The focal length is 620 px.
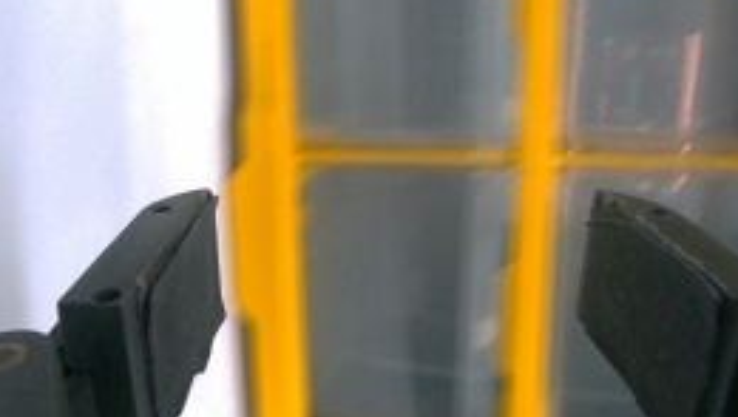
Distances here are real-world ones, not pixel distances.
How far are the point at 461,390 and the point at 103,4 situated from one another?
0.573ft

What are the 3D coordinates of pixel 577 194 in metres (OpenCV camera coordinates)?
(0.071, -0.005, 0.214)

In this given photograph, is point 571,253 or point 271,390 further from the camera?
point 271,390

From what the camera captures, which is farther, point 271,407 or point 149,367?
point 271,407

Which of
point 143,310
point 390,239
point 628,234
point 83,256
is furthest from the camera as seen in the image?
point 390,239

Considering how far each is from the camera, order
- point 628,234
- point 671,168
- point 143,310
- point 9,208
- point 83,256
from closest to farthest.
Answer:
point 143,310, point 628,234, point 9,208, point 83,256, point 671,168

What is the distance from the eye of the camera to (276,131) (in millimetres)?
226

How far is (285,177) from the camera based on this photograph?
0.230m

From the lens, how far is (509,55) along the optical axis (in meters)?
0.203

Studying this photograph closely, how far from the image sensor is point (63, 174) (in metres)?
0.154

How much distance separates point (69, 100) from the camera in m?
0.155

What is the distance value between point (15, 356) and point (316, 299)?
183mm

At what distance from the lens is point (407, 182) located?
228 millimetres

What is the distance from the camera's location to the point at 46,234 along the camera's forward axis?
0.149m

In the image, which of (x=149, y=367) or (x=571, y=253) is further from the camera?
(x=571, y=253)

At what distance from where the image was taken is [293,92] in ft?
0.753

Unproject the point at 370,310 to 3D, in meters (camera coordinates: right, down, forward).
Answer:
(0.000, 0.040, 0.242)

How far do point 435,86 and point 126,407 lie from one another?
0.169m

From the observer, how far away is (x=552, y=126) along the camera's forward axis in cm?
20.8

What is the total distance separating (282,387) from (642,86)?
0.562 feet

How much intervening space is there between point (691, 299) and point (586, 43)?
0.480ft

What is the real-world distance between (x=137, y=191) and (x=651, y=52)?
0.168m

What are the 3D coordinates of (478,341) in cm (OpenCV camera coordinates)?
(3.9, 4.8, 22.1)
